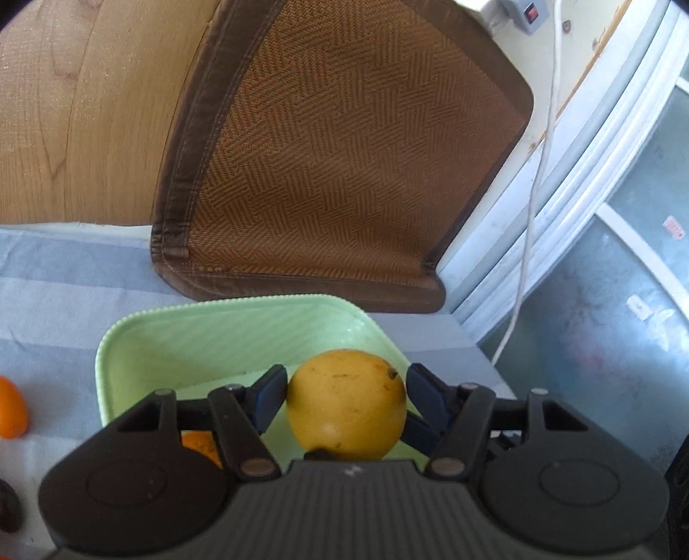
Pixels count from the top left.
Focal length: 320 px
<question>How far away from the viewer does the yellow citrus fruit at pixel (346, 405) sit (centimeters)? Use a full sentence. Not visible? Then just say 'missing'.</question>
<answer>The camera's distance to the yellow citrus fruit at pixel (346, 405) comes out to 12.6 cm.</answer>
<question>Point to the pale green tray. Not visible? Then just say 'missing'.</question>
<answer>(232, 327)</answer>
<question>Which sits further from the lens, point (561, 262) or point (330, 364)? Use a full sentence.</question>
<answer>Comparing point (330, 364) with point (561, 262), the object at greater depth is point (561, 262).</answer>
